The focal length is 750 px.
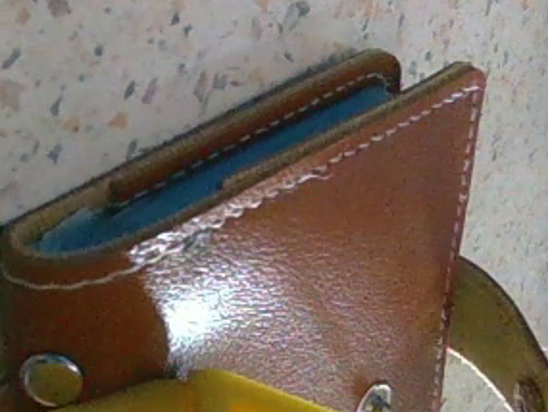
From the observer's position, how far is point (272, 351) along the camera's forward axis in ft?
0.33

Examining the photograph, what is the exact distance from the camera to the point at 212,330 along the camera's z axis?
0.09 meters

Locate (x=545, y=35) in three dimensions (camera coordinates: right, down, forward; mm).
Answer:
(68, -44, 198)

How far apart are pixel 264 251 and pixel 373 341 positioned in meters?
0.04

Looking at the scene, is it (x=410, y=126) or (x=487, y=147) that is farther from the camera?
(x=487, y=147)

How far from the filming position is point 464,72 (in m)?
0.11

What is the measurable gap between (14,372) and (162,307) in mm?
17

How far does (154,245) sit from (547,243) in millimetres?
212

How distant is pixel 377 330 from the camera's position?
0.390ft

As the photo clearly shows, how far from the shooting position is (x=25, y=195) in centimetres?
7.5

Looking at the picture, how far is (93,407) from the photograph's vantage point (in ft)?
0.26

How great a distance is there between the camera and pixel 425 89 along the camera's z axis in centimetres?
10.8

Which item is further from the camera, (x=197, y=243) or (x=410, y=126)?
(x=410, y=126)

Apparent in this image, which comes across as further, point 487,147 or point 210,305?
point 487,147

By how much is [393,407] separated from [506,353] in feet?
0.07

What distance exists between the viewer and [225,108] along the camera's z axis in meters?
0.10

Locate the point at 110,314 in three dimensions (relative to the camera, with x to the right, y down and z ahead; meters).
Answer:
(-0.017, 0.011, 0.076)

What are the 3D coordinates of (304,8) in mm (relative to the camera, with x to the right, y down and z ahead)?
(4, -28, 106)

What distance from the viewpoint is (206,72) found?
9.3 centimetres

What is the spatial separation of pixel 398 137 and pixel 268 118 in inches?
0.72

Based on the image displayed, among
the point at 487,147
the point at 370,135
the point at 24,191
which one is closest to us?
the point at 24,191

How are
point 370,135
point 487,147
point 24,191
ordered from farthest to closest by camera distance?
point 487,147 > point 370,135 > point 24,191

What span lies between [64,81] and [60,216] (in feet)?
0.05
